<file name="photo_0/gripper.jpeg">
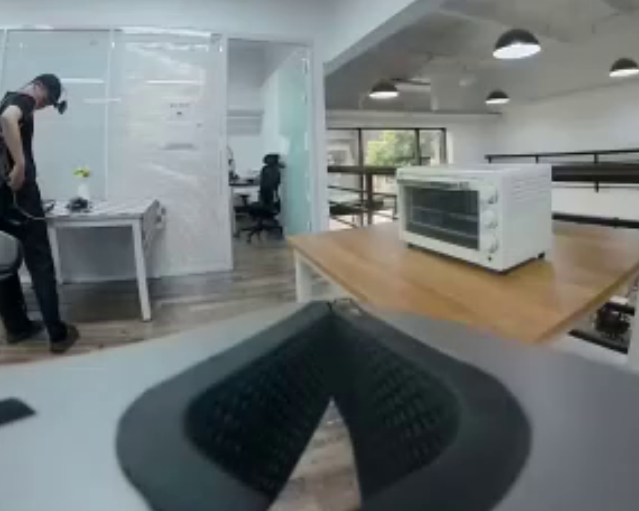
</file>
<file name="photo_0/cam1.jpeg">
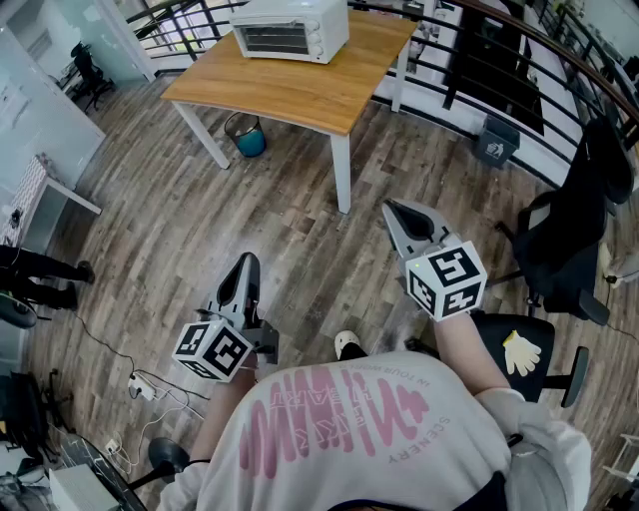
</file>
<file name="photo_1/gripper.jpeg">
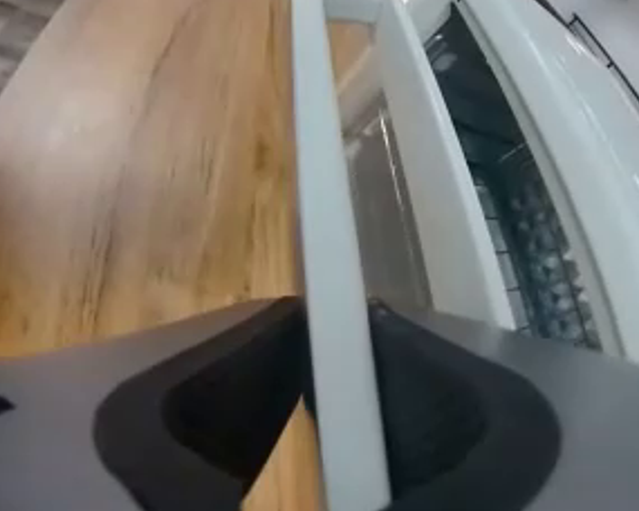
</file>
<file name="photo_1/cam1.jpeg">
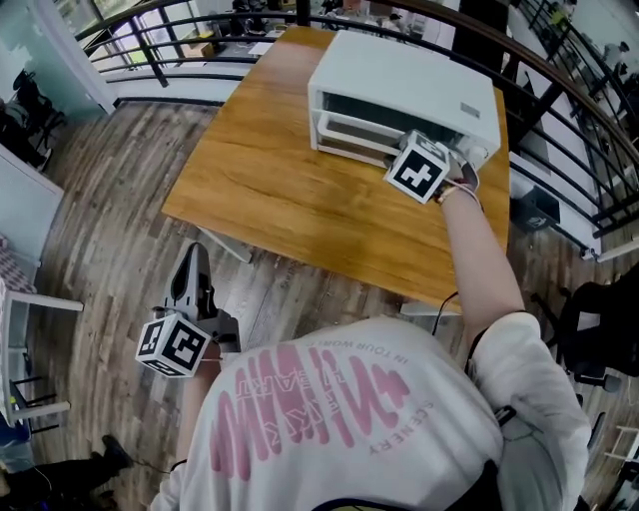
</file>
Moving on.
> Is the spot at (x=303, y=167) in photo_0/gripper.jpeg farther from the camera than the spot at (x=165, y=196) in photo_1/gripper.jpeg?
yep
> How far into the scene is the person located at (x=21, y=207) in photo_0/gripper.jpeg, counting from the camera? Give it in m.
1.64 meters
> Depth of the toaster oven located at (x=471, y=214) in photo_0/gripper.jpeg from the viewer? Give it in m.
0.86 meters
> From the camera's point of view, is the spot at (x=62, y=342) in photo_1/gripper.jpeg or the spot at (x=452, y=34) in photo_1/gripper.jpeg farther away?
the spot at (x=62, y=342) in photo_1/gripper.jpeg
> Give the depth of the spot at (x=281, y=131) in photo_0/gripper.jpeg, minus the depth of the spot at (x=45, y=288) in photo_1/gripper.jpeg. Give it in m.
3.82 meters
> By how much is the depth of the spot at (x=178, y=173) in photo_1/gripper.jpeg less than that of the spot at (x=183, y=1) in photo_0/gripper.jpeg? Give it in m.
2.27 meters
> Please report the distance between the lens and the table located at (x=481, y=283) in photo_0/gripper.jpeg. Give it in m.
0.83 meters
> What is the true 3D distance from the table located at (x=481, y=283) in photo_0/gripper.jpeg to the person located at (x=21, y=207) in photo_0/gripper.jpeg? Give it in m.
2.29 meters
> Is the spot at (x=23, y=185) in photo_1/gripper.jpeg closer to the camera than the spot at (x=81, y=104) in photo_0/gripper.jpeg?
yep
